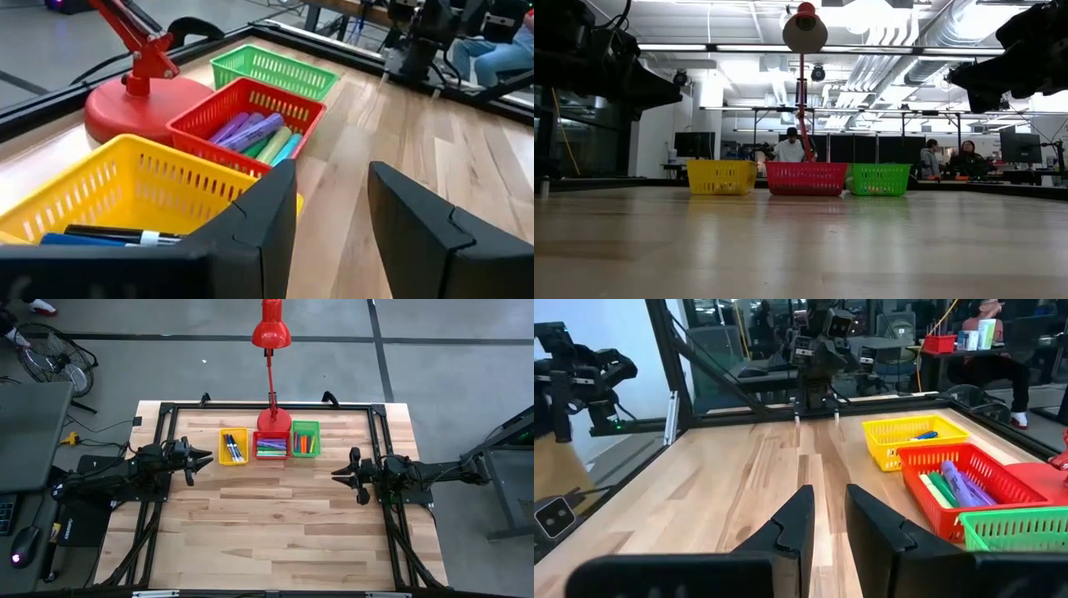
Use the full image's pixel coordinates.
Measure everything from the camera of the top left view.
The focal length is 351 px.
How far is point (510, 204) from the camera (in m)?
0.42
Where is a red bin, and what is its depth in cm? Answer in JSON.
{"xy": [203, 115], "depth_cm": 35.4}
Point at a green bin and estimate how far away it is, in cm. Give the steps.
Position in the image: (273, 72)
Opposite edges: (210, 63), (337, 79)
Size in the image = √((337 - 210)² + (79 - 63)²) = 128 px
Physical size ≈ 18.3 cm
Distance from the camera = focal length × physical size / size in the image = 351 × 18.3 / 128 = 50.2 cm
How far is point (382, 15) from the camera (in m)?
1.67
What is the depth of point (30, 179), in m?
0.29
